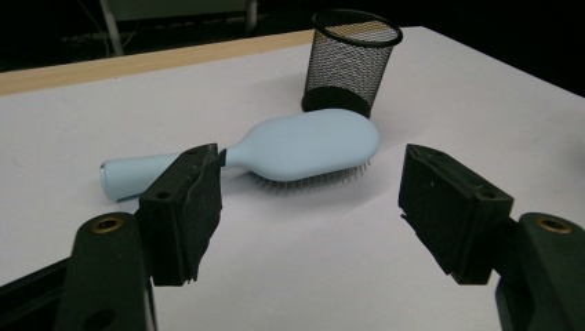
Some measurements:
Nearer to camera: the spot at (337, 151), or the spot at (163, 146)? -> spot at (337, 151)
Check whether the distance from the camera to the spot at (443, 124) is below 590 mm. True or false? -> True
If you stretched a string from the spot at (519, 210) straight to the spot at (391, 215), how long would it be (millimeters)? Just the number. -> 130
what depth is the spot at (221, 26) at
(in millimeters) Just the number. -> 2116
Okay, how far behind the spot at (225, 243) does the spot at (391, 215) sit (millimeters)? Just the number. -> 38
So how far away from us is the spot at (519, 210) in this picture (millimeters)? Just the number. -> 277
Compute the norm of the vector from the spot at (337, 151) to the spot at (443, 124). (in millimeters) Just the number. -> 196
So how far is the spot at (163, 146) from the spot at (225, 243) (millimeters)? Just the number. -> 122
